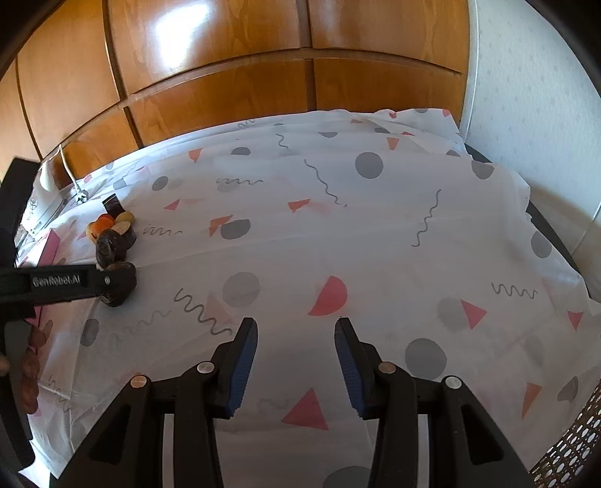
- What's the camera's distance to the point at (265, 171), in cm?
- Roughly 28 cm.
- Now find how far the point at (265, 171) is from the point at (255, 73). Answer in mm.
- Looks like 241 mm.
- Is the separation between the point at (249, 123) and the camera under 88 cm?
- Yes.
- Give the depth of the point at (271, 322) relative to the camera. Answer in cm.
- Estimated at 15 cm.
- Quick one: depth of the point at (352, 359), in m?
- Approximately 0.08 m.
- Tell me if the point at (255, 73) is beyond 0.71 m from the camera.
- No.
